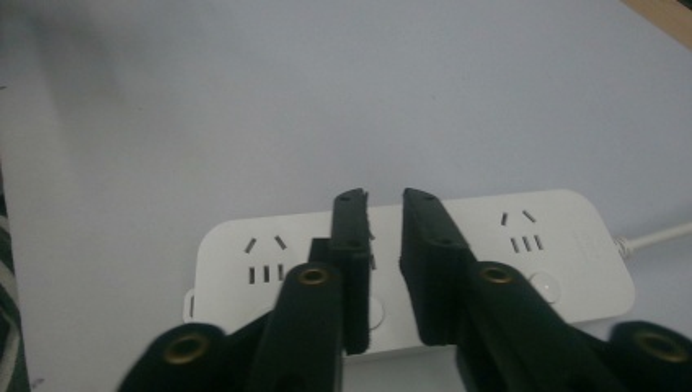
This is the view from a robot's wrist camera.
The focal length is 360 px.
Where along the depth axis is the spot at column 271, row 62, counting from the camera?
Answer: roughly 26.9cm
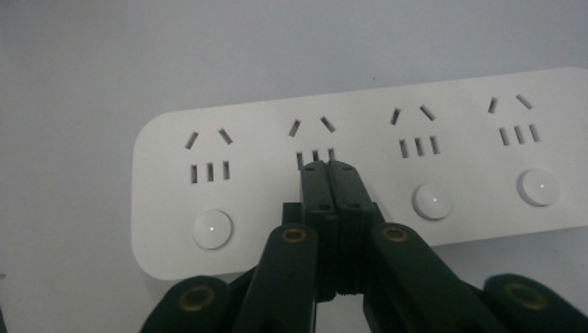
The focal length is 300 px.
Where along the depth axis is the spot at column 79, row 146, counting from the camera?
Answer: roughly 15.7cm
